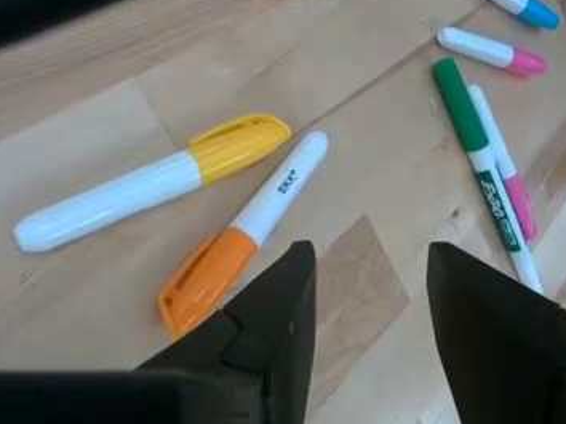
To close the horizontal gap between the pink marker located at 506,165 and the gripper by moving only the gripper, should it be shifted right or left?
right
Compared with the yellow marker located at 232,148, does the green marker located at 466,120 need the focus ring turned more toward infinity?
yes
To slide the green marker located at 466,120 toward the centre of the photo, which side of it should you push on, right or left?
right
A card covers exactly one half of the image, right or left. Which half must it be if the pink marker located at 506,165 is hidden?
right
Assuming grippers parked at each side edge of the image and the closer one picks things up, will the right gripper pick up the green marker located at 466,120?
yes
